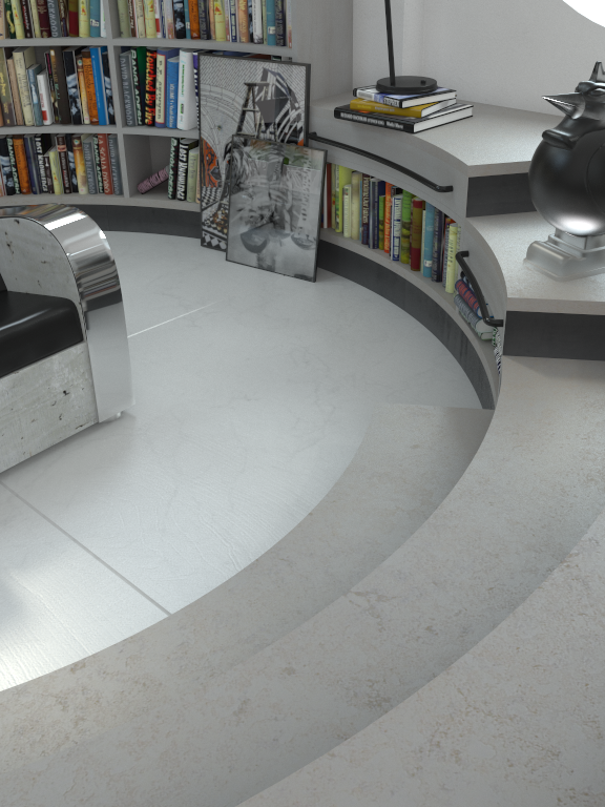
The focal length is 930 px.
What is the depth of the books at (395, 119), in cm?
356.8
